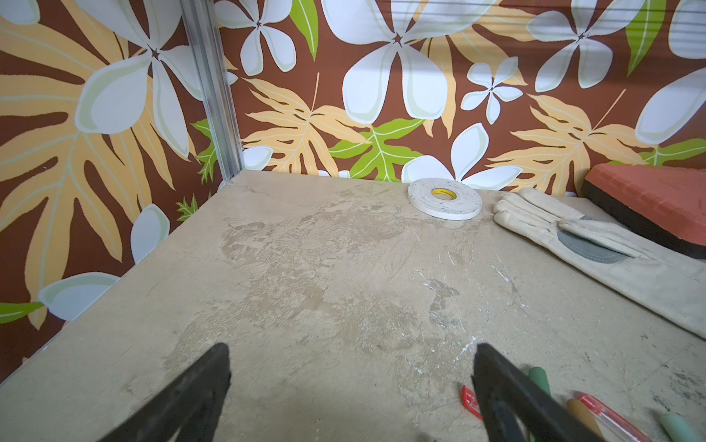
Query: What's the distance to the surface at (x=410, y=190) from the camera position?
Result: 42.9 cm.
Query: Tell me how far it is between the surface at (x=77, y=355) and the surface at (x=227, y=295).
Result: 11.4 cm.
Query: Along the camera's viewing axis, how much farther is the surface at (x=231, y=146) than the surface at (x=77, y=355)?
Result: 29.0 cm.
